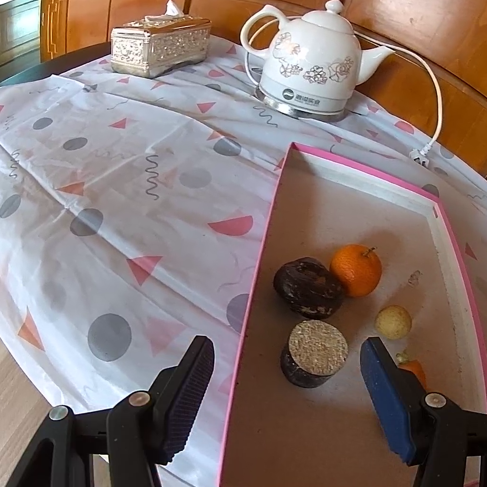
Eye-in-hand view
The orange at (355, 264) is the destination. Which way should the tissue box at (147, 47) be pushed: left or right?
right
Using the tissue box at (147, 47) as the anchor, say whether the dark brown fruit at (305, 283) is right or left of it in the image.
right
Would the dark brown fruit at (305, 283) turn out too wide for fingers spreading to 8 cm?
no
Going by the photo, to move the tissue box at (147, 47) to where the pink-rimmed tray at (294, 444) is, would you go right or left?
right
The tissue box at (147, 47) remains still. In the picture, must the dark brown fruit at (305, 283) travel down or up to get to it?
up
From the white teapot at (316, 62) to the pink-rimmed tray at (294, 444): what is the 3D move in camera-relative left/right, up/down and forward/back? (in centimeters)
left by 3.6 cm, down by 38.1 cm and back by 18.6 cm
